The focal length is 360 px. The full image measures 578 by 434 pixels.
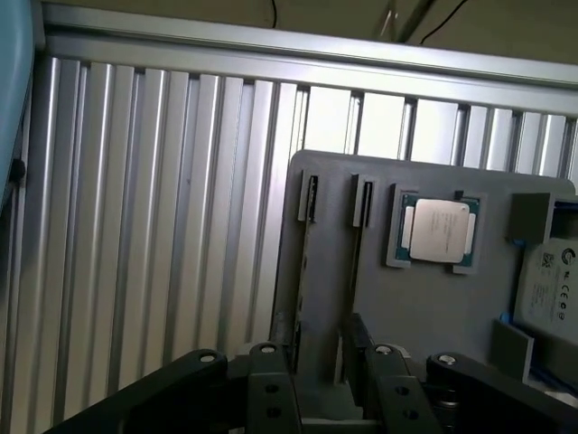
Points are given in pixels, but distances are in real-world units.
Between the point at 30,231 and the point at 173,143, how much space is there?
12.7 cm

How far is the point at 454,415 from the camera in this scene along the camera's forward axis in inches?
3.70

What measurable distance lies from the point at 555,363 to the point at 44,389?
355 mm

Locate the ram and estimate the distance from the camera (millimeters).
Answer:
(306, 262), 254 millimeters

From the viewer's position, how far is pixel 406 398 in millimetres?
79

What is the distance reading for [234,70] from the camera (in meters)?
0.258

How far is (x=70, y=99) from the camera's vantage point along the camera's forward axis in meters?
0.259

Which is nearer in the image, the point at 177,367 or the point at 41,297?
the point at 177,367

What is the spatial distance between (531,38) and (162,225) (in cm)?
132.2

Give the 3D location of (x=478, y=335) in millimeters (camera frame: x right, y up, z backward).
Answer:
(140, -84, -259)

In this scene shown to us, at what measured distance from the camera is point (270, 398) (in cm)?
8.0

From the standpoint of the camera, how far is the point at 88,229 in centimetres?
26.4

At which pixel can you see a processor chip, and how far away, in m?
[440, 231], 0.243 m

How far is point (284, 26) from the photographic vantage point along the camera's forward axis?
107.8cm

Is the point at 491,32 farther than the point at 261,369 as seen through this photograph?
Yes

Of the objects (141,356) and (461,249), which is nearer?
(461,249)

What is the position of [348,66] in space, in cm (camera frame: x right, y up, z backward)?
(4.5, 11.6, -26.5)

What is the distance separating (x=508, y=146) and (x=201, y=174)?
23.0 centimetres

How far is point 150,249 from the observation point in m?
0.265

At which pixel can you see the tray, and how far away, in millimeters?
[424, 308], 258 millimeters

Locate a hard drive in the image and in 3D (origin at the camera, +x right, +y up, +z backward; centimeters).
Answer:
(551, 285), at (16.5, -4.0, -22.1)
